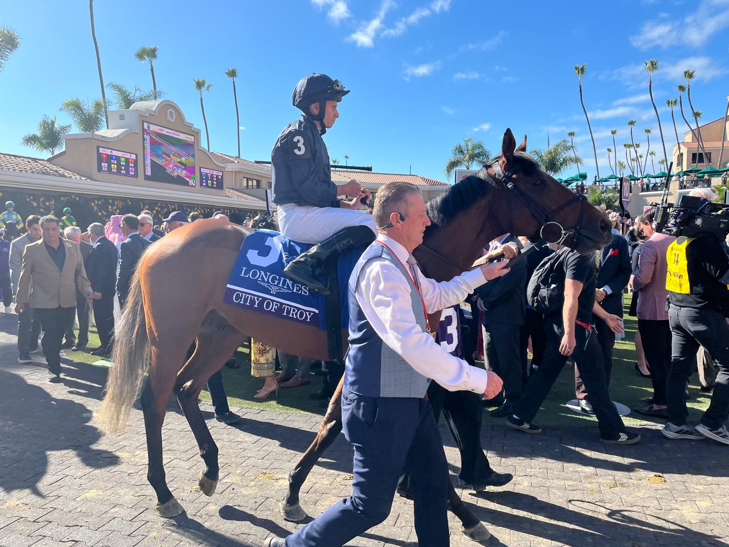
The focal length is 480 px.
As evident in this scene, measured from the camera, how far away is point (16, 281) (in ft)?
29.7

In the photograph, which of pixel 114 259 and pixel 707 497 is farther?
pixel 114 259

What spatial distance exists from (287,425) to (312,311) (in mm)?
2268

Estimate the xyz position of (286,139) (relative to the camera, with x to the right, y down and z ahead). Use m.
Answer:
(-0.53, -0.90, 3.21)

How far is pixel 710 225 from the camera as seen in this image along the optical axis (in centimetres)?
399

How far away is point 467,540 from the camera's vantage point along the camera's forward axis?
293 cm

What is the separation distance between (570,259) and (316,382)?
3.88m

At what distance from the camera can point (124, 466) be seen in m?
3.99

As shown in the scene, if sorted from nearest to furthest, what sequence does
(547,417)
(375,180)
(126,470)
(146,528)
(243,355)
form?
(146,528), (126,470), (547,417), (243,355), (375,180)

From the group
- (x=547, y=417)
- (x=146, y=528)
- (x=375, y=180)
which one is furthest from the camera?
(x=375, y=180)

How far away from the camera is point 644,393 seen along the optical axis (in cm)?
598

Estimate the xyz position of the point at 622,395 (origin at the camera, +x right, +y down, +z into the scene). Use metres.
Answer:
(3.18, 1.50, 5.89)

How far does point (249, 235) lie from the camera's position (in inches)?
138

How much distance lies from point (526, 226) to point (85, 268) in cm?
784

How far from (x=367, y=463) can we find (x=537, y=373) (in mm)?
3175

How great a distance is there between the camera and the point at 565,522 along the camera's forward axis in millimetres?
3105

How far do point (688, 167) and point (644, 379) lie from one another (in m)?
63.8

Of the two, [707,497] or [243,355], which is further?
[243,355]

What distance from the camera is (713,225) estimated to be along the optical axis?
3.98 m

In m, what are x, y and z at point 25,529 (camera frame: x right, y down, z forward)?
(-2.15, 1.62, 3.02)

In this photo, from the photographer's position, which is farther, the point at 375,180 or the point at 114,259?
the point at 375,180

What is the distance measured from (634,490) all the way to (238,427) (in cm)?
359

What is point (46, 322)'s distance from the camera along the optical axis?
657cm
